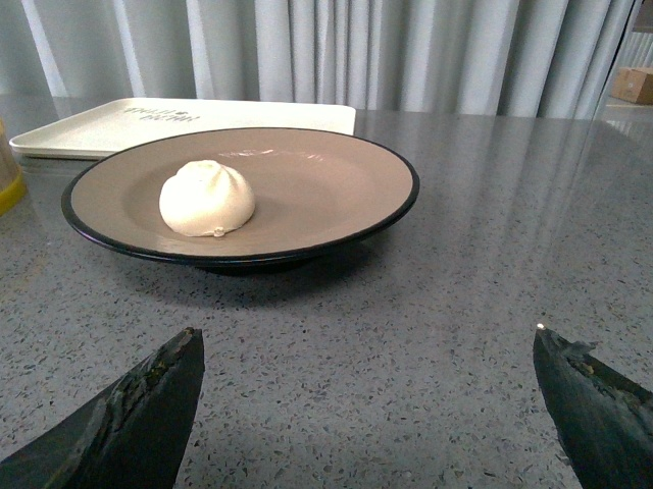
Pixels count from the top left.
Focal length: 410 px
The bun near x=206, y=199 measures 5.6 cm across.
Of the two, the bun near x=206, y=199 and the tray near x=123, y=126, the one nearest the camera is the bun.
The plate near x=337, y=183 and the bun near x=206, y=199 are 11.0 cm apart.
